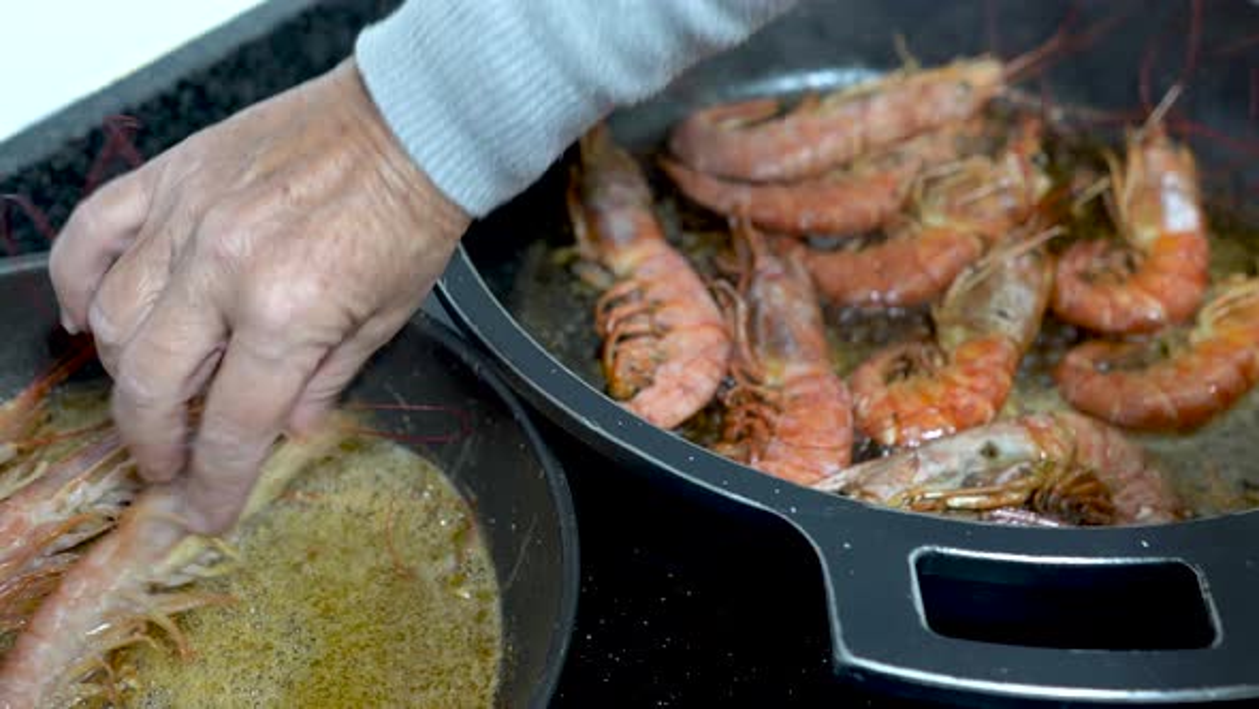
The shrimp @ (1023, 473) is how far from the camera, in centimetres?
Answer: 64 centimetres
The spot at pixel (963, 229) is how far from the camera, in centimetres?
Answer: 76 centimetres
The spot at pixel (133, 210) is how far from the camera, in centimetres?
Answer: 52 centimetres
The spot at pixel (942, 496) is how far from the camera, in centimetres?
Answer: 63 centimetres
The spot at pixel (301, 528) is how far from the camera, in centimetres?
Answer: 59 centimetres
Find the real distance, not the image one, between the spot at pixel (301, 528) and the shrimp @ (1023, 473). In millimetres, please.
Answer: 248 millimetres
